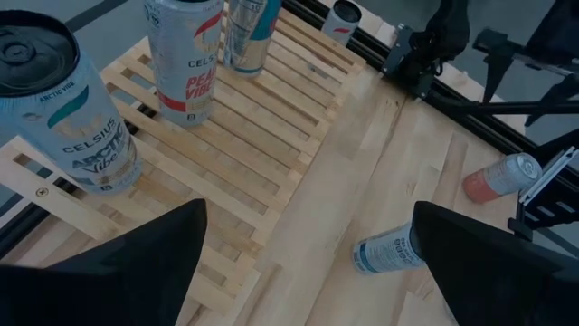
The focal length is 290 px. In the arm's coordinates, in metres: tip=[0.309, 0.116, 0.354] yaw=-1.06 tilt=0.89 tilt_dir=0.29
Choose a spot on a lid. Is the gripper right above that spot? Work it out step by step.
Lid: at (39, 46)
Spot straight below the gripper: (232, 301)
Gap right in the image ≈ -0.137 m
Gap up in the image ≈ 0.091 m
Image right, in the arm's axes = (cos(yaw), sin(yaw)) = (cos(-1.06), sin(-1.06)) = (0.489, -0.872)
Image up, in the arm's axes = (-sin(yaw), cos(yaw)) = (0.872, 0.489)
Move = gap right × image right + gap up × image up = -0.137 × (0.489, -0.872) + 0.091 × (0.872, 0.489) = (0.012, 0.164) m
Target = tip + move = (0.309, 0.116) + (0.012, 0.164) = (0.321, 0.280) m
Distance to move = √(0.012² + 0.164²) = 0.164 m
Lined up (within 0.02 m)? 0.164 ≥ 0.02, so no
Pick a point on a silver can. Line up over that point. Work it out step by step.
Silver can: at (59, 111)
Spot straight below the gripper: (232, 301)
Gap right in the image ≈ -0.126 m
Gap up in the image ≈ 0.065 m
Image right, in the arm's axes = (cos(yaw), sin(yaw)) = (cos(-1.06), sin(-1.06)) = (0.489, -0.872)
Image up, in the arm's axes = (-sin(yaw), cos(yaw)) = (0.872, 0.489)
Move = gap right × image right + gap up × image up = -0.126 × (0.489, -0.872) + 0.065 × (0.872, 0.489) = (-0.005, 0.142) m
Target = tip + move = (0.309, 0.116) + (-0.005, 0.142) = (0.304, 0.258) m
Distance to move = √((-0.005)² + 0.142²) = 0.142 m
Already lined up (within 0.02 m)? 0.142 ≥ 0.02, so no
